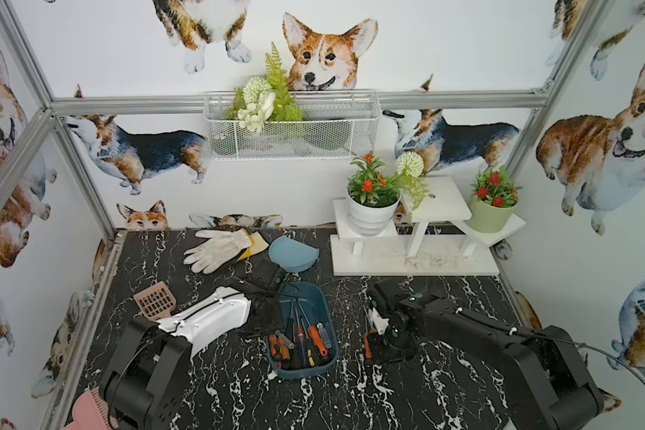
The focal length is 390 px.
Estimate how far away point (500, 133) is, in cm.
104.3
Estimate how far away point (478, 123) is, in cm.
102.4
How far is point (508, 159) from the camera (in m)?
1.10
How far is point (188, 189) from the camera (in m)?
1.16
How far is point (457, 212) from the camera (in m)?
0.97
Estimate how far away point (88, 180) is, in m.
1.10
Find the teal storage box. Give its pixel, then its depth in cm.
(316, 303), 101.7 cm
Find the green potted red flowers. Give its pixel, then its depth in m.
(493, 203), 0.941 m
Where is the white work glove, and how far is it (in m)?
(219, 246), 1.174 m
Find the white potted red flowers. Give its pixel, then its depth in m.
(373, 202), 0.956 m
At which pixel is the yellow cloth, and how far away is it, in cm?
(257, 244), 119.1 cm
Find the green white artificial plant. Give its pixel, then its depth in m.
(260, 101), 0.803 m
